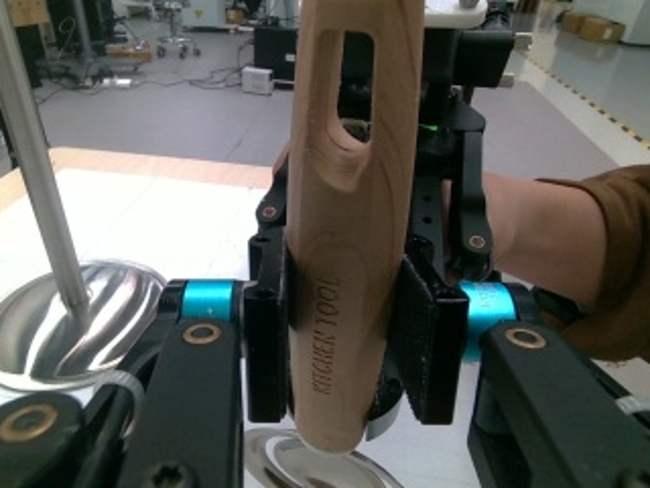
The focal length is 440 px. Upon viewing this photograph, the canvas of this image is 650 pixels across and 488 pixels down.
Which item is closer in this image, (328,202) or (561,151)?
(328,202)

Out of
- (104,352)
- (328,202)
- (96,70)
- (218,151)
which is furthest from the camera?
(96,70)

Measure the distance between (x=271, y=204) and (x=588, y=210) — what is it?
20.1 cm

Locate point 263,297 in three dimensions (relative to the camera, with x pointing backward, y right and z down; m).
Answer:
(-0.079, -0.011, 0.010)

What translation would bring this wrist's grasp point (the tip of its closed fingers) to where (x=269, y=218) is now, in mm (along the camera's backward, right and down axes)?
(-59, -24, -17)

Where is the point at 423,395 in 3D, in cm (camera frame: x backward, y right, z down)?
(-8.3, 1.8, 2.8)

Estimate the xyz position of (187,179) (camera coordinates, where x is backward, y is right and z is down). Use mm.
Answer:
(-581, -185, -86)

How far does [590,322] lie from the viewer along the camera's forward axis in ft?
0.959

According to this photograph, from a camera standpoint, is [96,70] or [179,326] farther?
[96,70]

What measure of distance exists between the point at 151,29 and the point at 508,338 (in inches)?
177.29

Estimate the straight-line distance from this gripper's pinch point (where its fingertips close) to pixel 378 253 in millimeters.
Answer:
28

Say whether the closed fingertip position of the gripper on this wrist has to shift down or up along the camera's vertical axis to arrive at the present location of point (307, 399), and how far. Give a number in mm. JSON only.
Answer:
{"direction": "down", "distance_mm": 32}

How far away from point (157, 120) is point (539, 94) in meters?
2.793

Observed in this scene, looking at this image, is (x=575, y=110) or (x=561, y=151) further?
(x=575, y=110)

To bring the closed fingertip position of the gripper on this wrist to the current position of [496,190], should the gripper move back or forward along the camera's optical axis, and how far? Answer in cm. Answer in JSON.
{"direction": "forward", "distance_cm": 13.2}

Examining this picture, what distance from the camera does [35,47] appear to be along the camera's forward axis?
9.630 ft

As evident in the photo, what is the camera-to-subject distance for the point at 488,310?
3.23 inches

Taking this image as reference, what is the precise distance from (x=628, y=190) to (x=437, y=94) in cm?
18.5

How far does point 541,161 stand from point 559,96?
4.763ft

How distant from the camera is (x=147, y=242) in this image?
43.5 cm

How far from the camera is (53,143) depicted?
2.070 metres

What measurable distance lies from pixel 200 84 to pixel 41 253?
2.943 m

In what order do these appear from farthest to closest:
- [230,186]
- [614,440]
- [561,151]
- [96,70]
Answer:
[96,70] > [561,151] > [230,186] > [614,440]

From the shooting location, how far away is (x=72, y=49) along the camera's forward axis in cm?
313.0

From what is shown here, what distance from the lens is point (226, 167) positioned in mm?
620

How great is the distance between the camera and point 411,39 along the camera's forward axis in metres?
0.075

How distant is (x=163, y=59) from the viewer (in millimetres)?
3550
